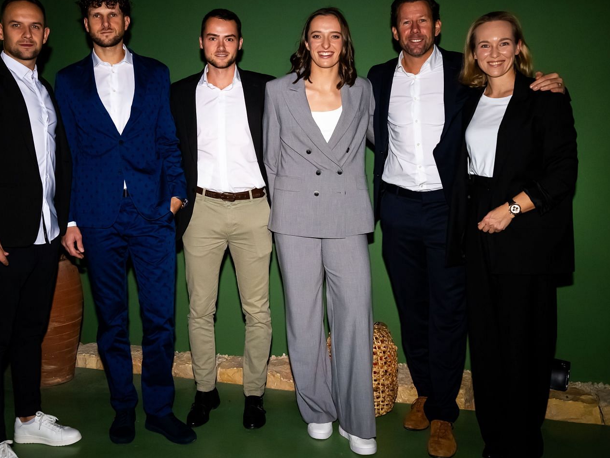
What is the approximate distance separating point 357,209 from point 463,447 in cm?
134

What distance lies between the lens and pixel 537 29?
11.6 feet

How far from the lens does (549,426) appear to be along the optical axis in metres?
3.36

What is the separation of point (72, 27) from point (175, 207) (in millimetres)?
1936

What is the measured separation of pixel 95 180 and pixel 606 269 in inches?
116

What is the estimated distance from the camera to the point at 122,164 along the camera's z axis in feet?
9.56

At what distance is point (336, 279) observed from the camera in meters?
2.90

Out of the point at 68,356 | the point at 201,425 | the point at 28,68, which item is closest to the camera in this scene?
the point at 28,68

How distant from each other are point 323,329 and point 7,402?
2.05 m

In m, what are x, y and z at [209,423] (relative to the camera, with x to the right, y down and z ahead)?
(-0.54, 1.09, 3.32)

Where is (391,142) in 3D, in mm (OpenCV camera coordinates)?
(449, -450, 3131)

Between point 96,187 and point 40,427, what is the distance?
4.26 ft

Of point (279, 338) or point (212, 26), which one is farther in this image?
point (279, 338)

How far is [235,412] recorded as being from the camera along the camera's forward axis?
3.47 metres

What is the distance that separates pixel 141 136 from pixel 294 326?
4.06 feet

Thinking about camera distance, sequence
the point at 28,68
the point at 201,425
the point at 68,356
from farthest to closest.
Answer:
the point at 68,356 → the point at 201,425 → the point at 28,68

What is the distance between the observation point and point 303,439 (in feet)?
10.3

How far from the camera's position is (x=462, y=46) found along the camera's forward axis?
3.67m

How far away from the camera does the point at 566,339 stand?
12.3 ft

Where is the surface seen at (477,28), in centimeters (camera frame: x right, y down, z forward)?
(79, -92, 278)

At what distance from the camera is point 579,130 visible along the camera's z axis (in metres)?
3.55

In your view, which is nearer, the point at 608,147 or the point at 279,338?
the point at 608,147
